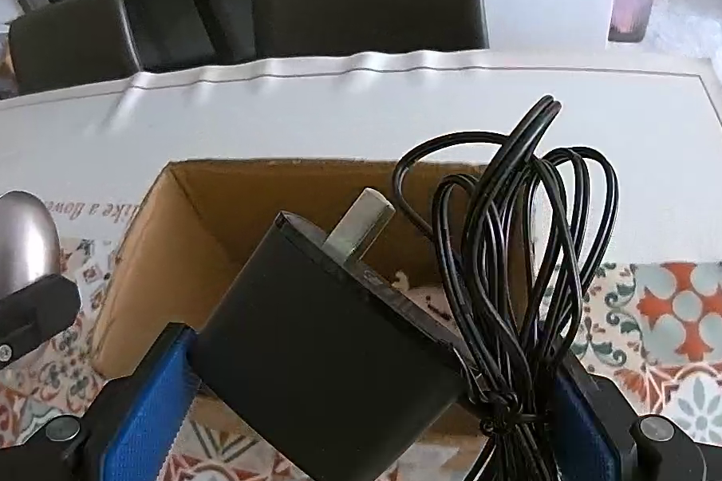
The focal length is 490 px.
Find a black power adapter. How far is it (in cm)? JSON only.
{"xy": [321, 356], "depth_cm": 10.1}
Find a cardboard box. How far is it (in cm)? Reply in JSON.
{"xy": [202, 216], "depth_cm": 35.1}
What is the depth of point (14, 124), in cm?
70.0
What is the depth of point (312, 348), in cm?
10.2
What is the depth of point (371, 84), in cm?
56.1
